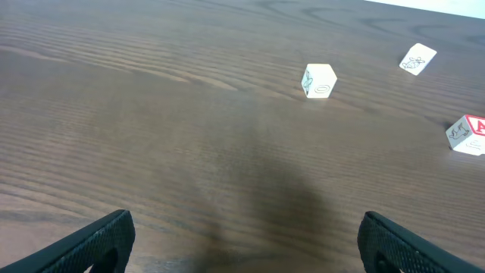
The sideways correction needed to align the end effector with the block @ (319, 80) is 9 cm right.
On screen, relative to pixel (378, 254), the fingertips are higher.
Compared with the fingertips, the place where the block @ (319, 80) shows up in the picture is higher.
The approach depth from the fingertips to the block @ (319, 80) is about 22 cm.
